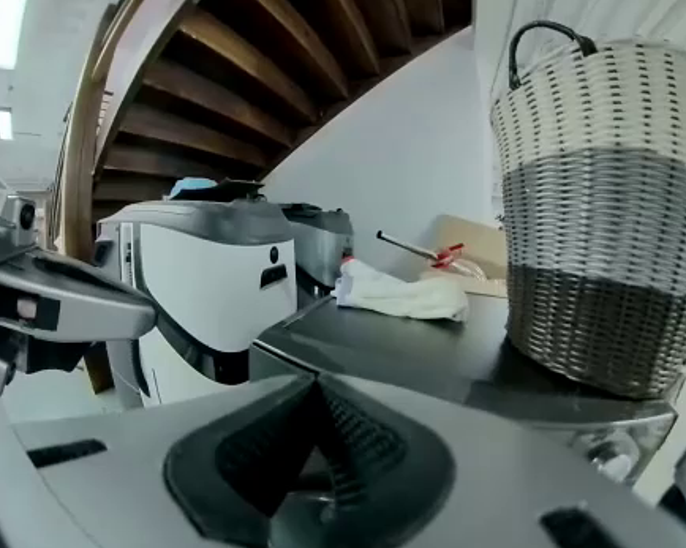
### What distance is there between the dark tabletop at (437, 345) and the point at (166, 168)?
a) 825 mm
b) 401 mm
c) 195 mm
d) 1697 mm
d)

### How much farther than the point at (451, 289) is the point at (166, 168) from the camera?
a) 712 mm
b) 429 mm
a)

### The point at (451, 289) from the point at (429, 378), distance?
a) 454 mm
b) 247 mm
b)

